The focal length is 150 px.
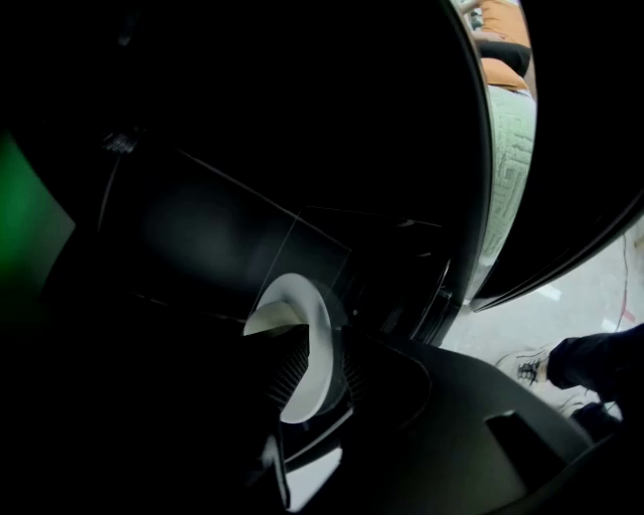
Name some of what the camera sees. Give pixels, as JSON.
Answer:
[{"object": "white plate", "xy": [301, 301]}]

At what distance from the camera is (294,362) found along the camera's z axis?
8.6 cm
